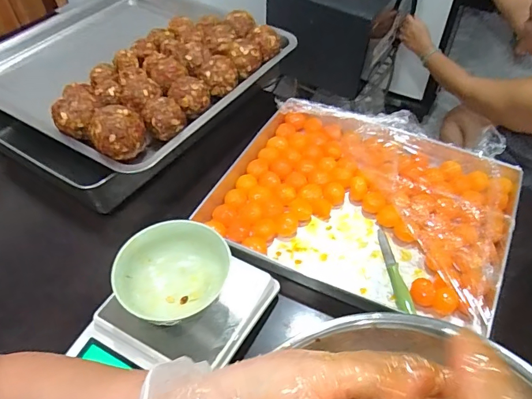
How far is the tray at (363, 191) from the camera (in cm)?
57.0
